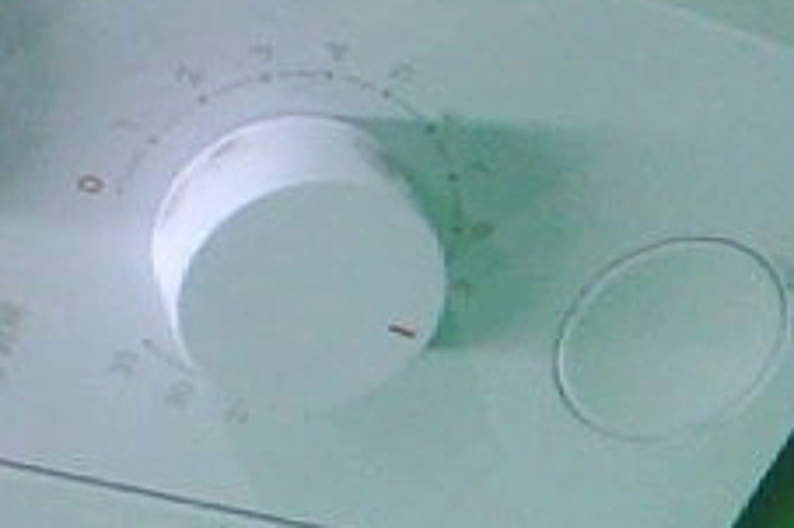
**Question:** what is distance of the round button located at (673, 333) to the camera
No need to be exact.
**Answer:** 25 centimetres.

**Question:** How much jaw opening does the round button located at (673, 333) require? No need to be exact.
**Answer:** 3 centimetres.

